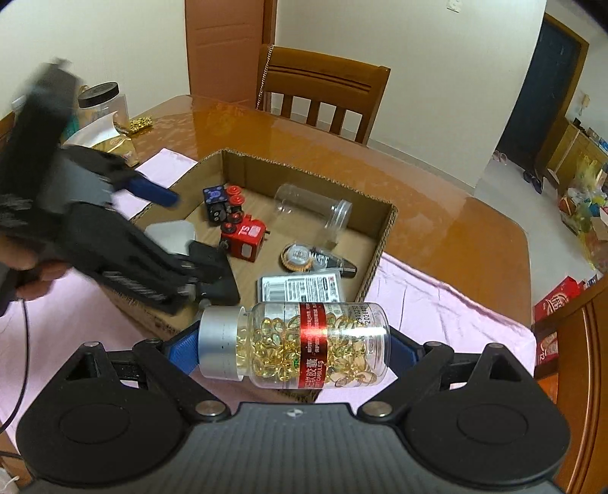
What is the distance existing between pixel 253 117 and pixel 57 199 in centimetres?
56.6

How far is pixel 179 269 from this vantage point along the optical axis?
0.159m

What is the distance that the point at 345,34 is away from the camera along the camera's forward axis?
1.453 metres

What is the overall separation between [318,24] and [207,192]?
1.957 m

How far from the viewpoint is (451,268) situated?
1.183 feet

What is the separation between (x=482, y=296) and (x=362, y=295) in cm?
23.0

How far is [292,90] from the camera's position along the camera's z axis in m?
0.736

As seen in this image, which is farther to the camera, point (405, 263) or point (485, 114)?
point (485, 114)

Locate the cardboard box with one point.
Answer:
(380, 242)

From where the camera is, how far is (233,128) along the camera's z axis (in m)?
0.549

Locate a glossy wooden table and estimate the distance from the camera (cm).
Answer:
(437, 186), 48.4 cm

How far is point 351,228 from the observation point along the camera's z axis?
37.1 centimetres

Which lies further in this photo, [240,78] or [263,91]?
[240,78]

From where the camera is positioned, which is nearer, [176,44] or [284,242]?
[284,242]

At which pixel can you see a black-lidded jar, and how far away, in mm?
(101, 101), 387 mm

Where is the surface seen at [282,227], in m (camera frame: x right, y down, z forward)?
(-0.015, -0.043, 0.363)

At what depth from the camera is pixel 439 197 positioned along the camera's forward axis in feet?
1.513

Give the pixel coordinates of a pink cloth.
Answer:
(448, 308)

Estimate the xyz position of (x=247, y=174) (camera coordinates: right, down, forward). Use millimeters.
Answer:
(-66, -122, 384)

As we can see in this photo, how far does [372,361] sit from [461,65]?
1.954 meters

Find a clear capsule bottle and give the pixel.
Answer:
(304, 344)

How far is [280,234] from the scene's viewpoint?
35.5 cm
